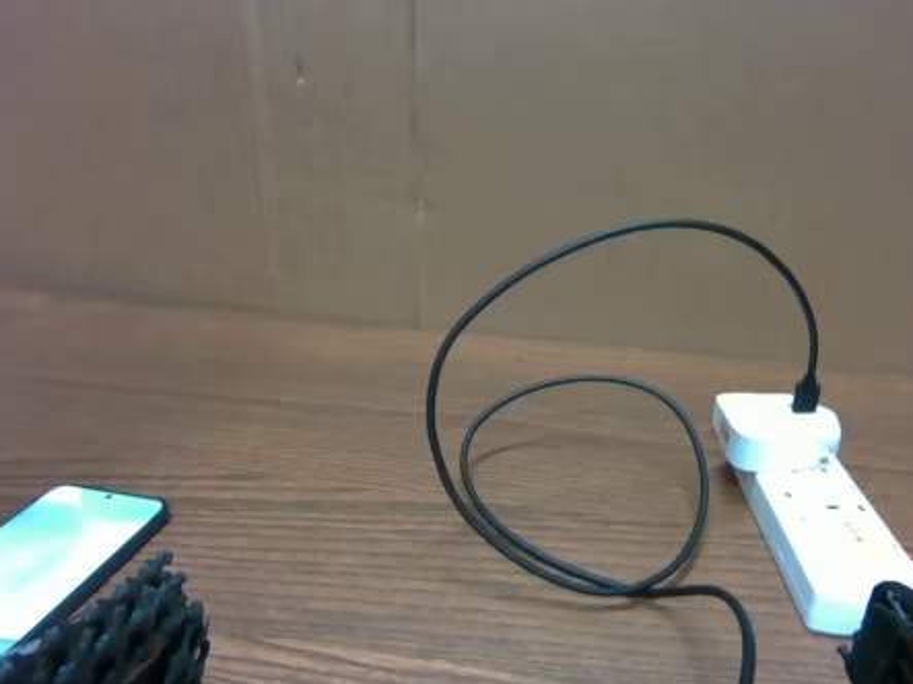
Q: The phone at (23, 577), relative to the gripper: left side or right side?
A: The phone at (23, 577)? left.
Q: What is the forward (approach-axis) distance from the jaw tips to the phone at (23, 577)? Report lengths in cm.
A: 17.8 centimeters from the fingertips.
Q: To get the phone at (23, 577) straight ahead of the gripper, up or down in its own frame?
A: Move the gripper down.
